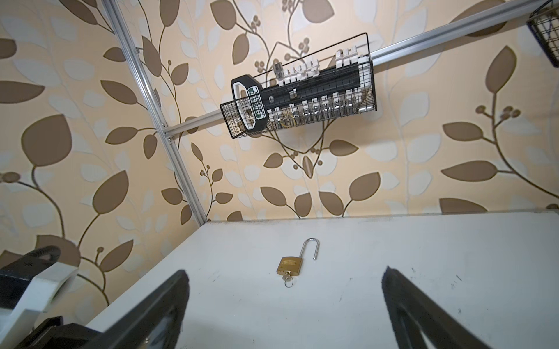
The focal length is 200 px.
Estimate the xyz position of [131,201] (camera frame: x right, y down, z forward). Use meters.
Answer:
(-0.578, 0.113, 0.727)

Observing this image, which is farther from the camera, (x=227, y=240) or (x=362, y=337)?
(x=227, y=240)

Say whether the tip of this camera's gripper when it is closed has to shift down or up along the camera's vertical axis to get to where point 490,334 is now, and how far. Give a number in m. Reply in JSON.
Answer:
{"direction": "down", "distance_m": 0.171}

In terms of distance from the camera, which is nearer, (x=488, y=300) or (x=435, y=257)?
(x=488, y=300)

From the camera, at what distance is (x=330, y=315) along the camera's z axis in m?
0.368

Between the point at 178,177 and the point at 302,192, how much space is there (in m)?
0.589

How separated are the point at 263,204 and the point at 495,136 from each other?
700 mm

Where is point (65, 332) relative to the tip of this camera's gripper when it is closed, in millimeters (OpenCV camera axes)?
(-235, 112, 115)

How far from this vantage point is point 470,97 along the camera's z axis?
17.69 inches

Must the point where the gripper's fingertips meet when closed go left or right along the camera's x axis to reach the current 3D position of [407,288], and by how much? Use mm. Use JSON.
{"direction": "right", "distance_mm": 50}

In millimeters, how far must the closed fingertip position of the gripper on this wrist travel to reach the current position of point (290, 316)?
369

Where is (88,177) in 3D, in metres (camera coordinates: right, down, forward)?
(-0.639, 0.025, 0.630)

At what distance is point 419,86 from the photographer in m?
0.477

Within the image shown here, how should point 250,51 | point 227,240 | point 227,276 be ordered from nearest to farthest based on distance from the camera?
point 227,276 → point 250,51 → point 227,240

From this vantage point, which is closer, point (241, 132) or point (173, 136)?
point (241, 132)

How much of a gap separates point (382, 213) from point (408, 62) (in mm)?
398

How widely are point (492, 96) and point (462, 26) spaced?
16.1 cm

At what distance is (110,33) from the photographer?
28.79 inches

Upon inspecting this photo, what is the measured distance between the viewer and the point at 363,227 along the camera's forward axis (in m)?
0.566

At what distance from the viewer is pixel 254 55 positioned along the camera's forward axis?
603mm

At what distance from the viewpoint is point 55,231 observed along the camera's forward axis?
555mm

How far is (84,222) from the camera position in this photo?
0.609 metres

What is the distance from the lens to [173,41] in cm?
69.9

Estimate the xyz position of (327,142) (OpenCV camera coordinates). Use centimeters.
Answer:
(12.7, -7.8, 61.2)

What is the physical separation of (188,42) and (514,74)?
0.891m

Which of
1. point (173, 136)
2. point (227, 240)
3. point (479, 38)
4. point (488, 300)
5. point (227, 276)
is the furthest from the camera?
point (173, 136)

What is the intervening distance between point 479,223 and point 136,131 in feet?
3.668
